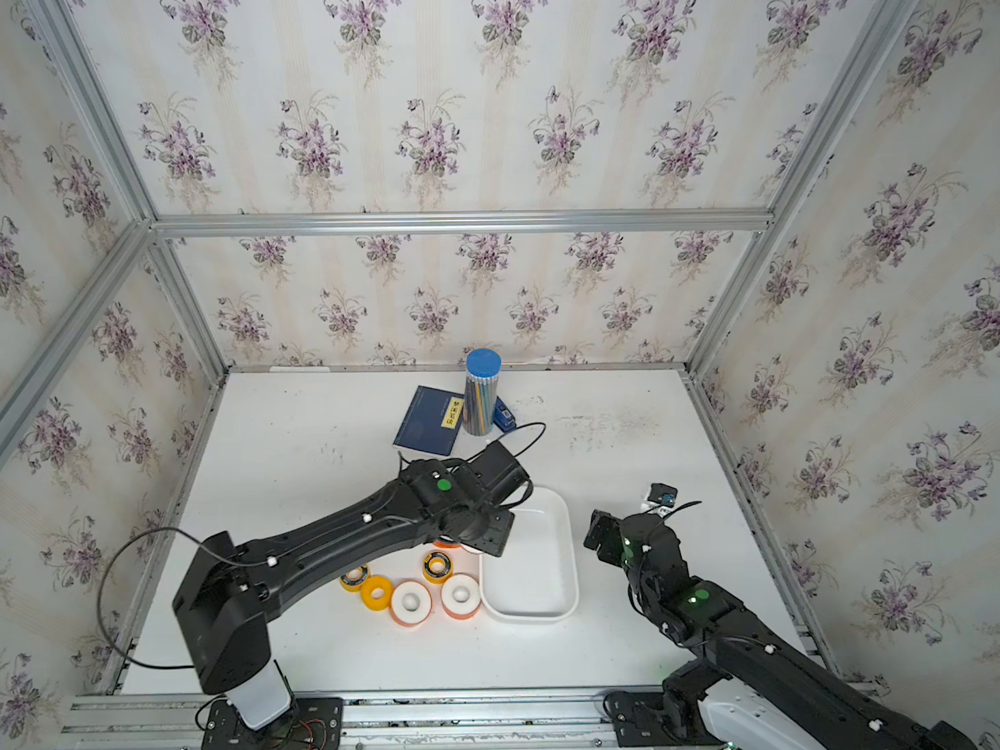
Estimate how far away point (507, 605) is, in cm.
85.5
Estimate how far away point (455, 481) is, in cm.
60.0
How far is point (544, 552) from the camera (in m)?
0.92
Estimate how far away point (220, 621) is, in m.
0.41
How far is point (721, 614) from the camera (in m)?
0.59
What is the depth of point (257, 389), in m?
1.20
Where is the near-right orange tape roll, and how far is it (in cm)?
(460, 591), 87.5 cm
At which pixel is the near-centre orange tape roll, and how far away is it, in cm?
(411, 601), 86.4 cm
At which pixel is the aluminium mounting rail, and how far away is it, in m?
(508, 727), 0.760 m
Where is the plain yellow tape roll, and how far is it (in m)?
(376, 592), 0.878 m
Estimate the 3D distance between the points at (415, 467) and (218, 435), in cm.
73.6
